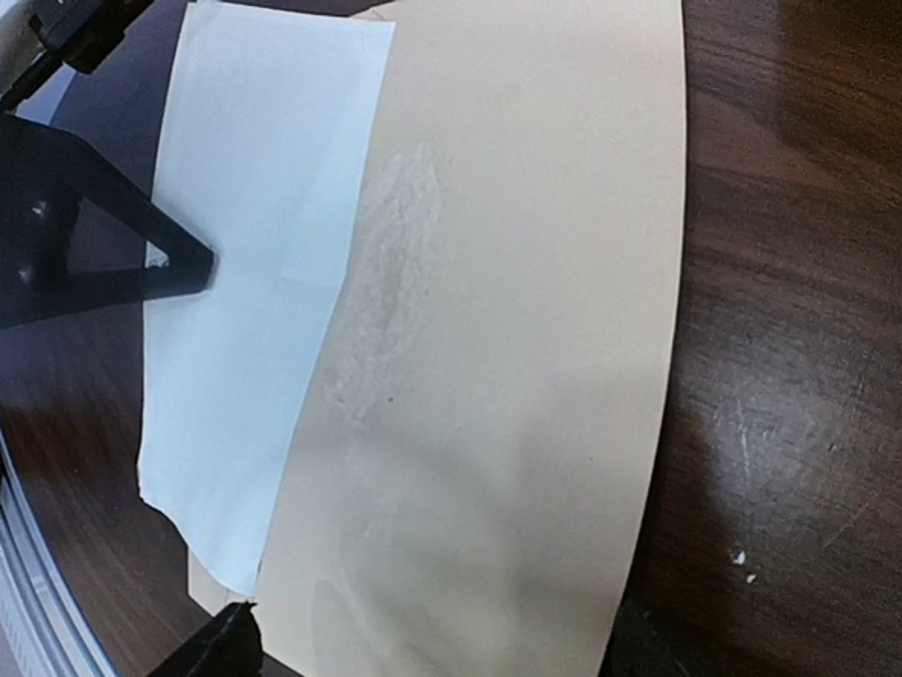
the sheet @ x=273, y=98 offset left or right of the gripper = 6 cm to the left
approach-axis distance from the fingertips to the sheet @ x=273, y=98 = 14 cm
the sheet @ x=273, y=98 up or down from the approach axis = up
